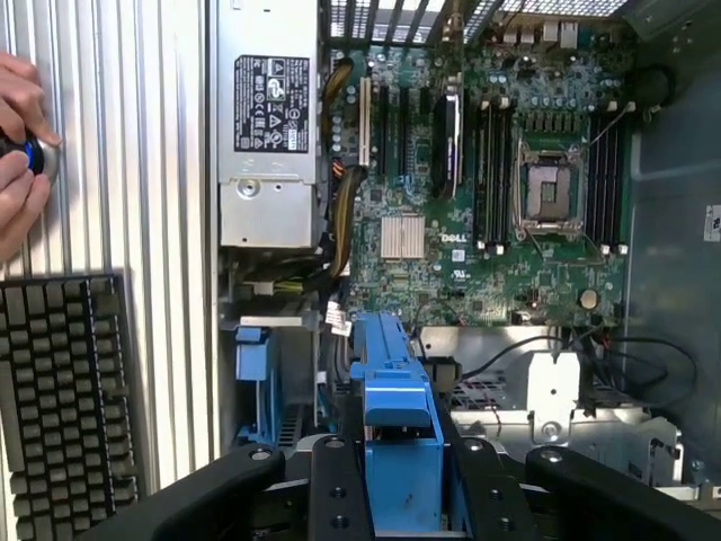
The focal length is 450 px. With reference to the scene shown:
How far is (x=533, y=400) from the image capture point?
0.399 metres

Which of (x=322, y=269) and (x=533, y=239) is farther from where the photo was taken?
(x=533, y=239)

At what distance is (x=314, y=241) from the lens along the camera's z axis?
327 millimetres

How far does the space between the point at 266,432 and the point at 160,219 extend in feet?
0.828

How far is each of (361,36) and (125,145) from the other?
26.6 cm

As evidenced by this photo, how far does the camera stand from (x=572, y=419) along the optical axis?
15.91 inches

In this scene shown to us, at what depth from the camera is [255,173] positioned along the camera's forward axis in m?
0.303

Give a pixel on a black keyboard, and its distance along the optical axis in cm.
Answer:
[62, 395], 43.8 cm

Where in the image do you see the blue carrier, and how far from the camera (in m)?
[394, 417], 0.117 m

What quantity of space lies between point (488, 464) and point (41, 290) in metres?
0.477

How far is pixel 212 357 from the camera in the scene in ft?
1.006

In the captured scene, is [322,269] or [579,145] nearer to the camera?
[322,269]

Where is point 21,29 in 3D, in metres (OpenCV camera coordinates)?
(-0.345, -0.251, 0.448)

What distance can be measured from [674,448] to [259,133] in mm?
399

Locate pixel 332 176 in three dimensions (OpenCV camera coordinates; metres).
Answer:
(-0.026, -0.095, 0.425)

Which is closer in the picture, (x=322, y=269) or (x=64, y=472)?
(x=322, y=269)

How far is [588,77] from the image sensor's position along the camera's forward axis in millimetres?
464

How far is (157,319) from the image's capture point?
476mm

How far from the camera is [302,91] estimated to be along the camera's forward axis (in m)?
0.300
